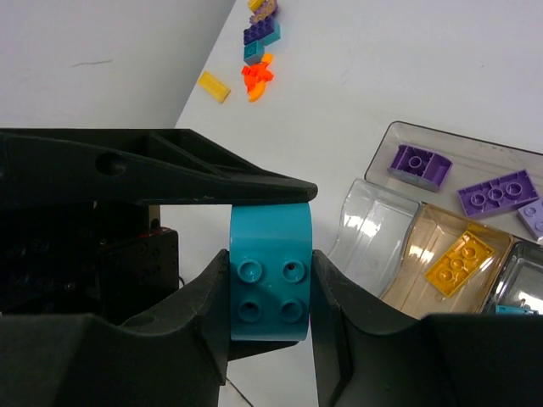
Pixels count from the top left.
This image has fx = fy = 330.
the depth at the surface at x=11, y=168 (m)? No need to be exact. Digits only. 0.10
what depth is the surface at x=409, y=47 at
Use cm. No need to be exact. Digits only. 45
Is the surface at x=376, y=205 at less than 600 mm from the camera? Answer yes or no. Yes.
